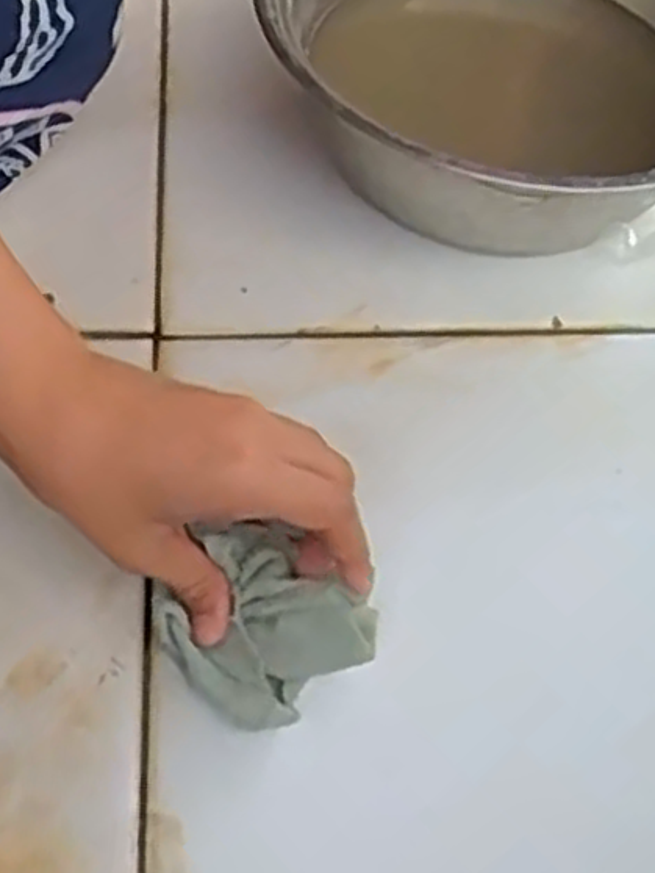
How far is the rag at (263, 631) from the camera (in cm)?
40.4
